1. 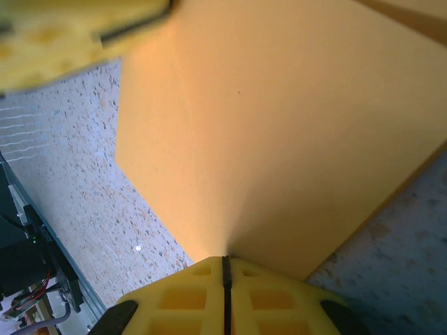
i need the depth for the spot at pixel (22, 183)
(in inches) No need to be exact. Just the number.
17
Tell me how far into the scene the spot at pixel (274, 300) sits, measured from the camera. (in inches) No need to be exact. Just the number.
3
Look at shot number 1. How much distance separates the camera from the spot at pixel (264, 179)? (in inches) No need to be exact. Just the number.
3
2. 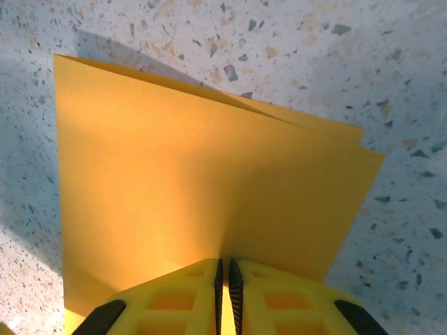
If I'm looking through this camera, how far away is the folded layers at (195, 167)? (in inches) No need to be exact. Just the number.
3
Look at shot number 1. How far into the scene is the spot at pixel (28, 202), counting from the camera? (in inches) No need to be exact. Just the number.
18
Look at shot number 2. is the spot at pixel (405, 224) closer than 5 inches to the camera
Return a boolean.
True
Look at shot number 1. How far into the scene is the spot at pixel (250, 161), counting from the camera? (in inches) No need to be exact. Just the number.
3
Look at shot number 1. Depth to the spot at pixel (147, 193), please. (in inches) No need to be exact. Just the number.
5
